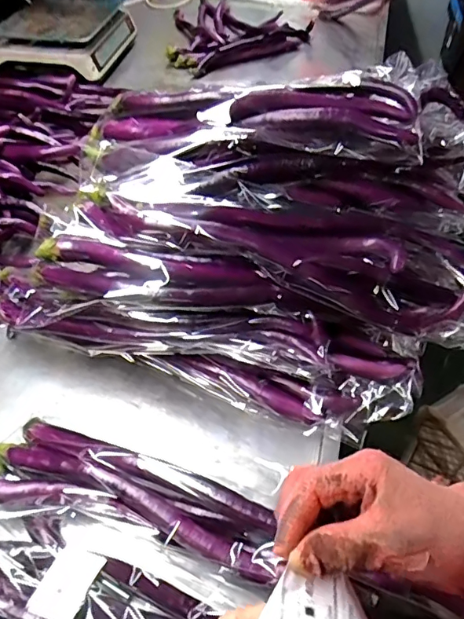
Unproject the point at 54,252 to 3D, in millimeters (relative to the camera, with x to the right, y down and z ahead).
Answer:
(-203, -65, 580)

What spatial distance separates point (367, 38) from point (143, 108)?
1323 millimetres

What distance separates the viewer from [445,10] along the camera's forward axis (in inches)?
74.04

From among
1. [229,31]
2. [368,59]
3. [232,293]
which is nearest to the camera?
[232,293]

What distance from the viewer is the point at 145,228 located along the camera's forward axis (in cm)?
55.4

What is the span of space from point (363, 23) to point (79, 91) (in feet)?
3.288

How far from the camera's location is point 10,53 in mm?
1261

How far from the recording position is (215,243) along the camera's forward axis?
1.756 ft

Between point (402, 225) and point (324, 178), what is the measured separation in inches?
4.35

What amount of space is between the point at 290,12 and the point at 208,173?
140.6cm

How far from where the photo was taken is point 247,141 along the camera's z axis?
1.937 feet

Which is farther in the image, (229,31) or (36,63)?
(229,31)

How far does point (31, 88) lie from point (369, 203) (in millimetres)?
932

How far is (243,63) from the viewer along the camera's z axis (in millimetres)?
1391

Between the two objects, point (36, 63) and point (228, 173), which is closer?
point (228, 173)

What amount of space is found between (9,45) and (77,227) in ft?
3.143

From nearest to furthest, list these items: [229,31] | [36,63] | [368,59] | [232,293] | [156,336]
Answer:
[232,293]
[156,336]
[36,63]
[368,59]
[229,31]

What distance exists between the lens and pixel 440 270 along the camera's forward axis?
546 millimetres

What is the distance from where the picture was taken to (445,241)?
1.858 feet

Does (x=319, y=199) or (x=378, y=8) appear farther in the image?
(x=378, y=8)

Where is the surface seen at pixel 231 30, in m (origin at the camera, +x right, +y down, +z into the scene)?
(0.000, -0.881, 1.552)

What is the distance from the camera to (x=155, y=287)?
0.527m

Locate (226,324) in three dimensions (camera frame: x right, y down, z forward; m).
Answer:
(-0.005, 0.018, 0.556)
